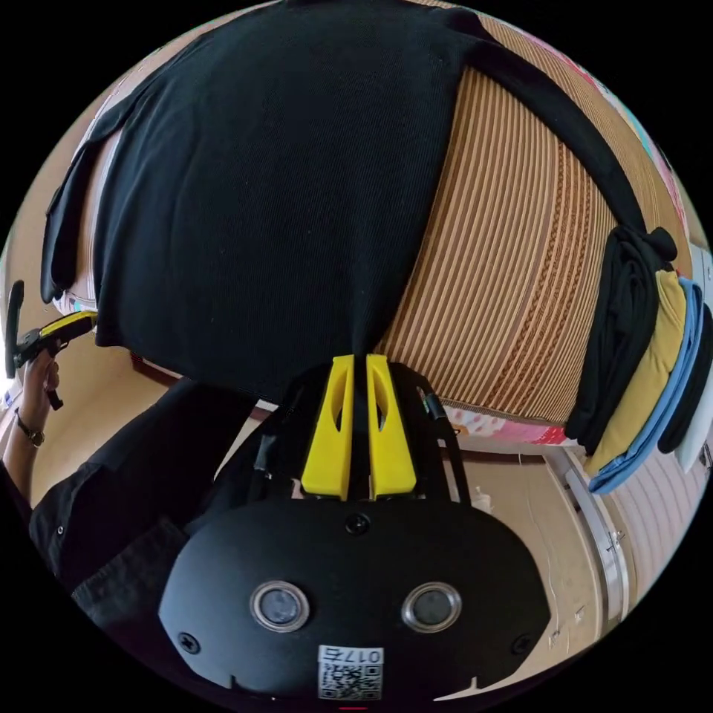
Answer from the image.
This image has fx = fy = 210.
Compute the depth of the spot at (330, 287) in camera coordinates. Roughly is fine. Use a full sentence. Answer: The estimated depth of the spot at (330, 287) from the camera is 18 centimeters.
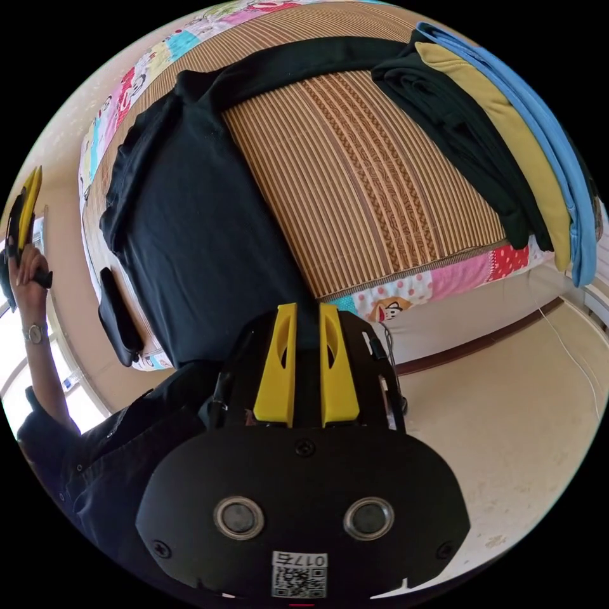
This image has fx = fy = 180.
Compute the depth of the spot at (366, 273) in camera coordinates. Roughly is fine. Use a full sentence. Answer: The estimated depth of the spot at (366, 273) from the camera is 25 centimeters.
